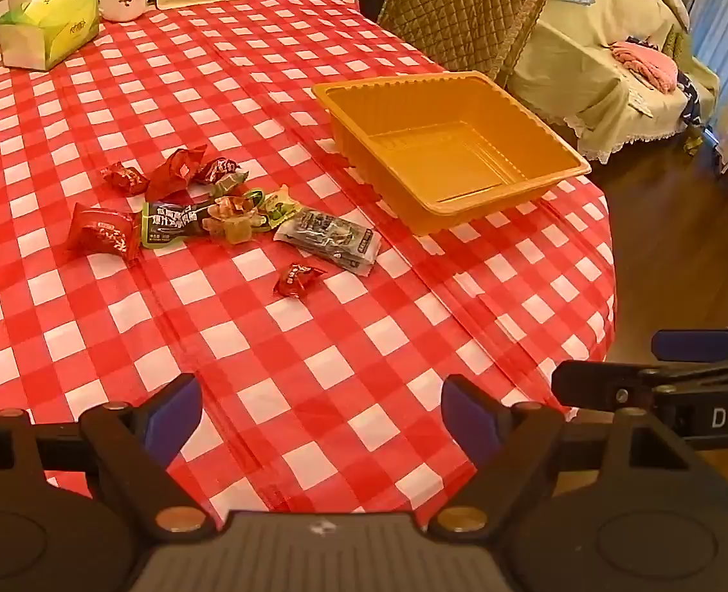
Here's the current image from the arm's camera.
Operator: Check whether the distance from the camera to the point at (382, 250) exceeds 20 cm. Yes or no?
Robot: Yes.
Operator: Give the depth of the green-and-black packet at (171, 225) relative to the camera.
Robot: 37.8 cm or so.
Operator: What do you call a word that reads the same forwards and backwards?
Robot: A palindrome
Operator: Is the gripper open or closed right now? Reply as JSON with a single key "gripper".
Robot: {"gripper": "open"}
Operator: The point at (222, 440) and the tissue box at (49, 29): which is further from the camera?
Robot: I think the tissue box at (49, 29).
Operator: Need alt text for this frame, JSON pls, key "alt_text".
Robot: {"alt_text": "Gripper view of a table with a red and white checked cloth, a pile of small wrapped snacks and an empty orange plastic tray."}
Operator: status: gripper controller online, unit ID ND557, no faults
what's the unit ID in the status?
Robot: ND557
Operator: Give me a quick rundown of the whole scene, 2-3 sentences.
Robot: A table covered in a red and white checked cloth holds a loose group of small wrapped snacks and an empty orange plastic tray. A green and yellow box sits at the far left edge of the view. Behind the table there's a quilted brown chair back and a pale covered sofa with some cloth items on it, over a dark floor.
